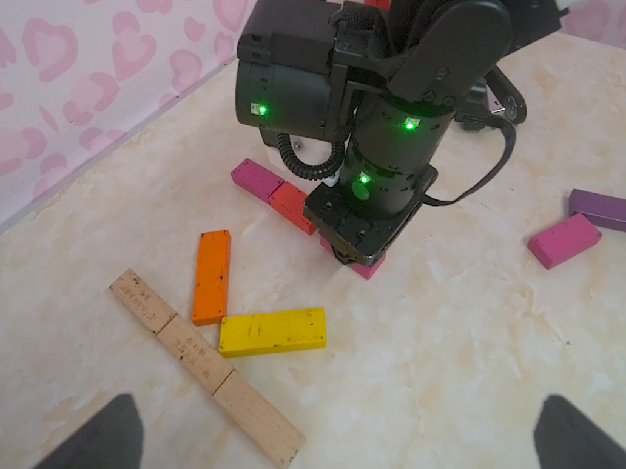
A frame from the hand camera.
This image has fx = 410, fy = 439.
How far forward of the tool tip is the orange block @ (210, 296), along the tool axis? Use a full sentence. In the pointing direction, the distance still to close between the jaws and the orange block @ (210, 296) is 0.229 m.
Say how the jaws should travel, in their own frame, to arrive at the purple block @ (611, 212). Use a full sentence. Move the gripper 0.263 m to the right, 0.112 m down and 0.275 m forward.
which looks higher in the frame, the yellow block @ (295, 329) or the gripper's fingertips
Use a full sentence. In the frame, the yellow block @ (295, 329) appears higher than the gripper's fingertips.
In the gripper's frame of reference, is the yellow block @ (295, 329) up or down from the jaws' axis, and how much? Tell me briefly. You'd move 0.173 m down.
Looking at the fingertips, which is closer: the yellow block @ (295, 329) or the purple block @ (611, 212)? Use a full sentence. Between the yellow block @ (295, 329) and the purple block @ (611, 212), my fingertips are closest to the yellow block.
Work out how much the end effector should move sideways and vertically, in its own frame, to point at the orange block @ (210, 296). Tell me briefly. It's 0.117 m to the left and 0.168 m down.
